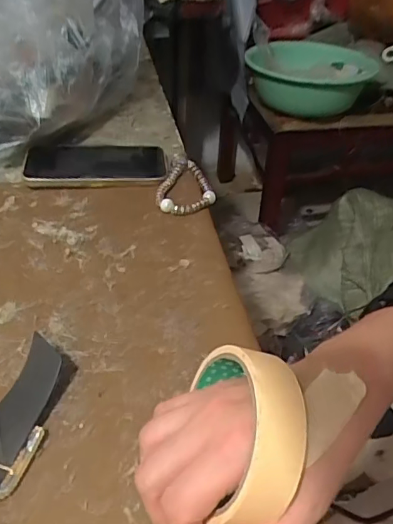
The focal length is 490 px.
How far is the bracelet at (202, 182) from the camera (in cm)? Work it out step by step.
Edge pixels: (155, 196), (216, 195)
Actual size ≈ 6.5 cm
Apparent size = √((216 - 155)² + (196 - 195)²) = 61 px
Distance from the camera = focal length · actual size / apparent size = 490 · 6.5 / 61 = 52.2 cm
